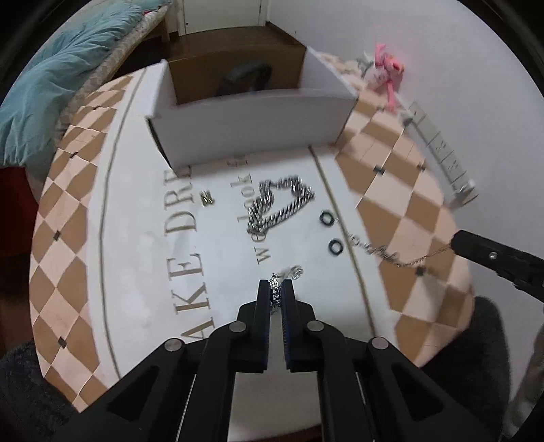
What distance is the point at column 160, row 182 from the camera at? The camera is 175 mm from the point at column 160, row 182.
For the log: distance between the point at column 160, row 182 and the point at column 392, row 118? About 334 mm, straight-line.
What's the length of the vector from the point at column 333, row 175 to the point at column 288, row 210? My estimate is 64 mm.
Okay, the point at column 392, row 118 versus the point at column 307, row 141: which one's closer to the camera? The point at column 307, row 141, it seems.
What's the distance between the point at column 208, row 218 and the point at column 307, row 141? I'd say 126 mm.
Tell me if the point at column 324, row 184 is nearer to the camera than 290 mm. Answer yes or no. Yes
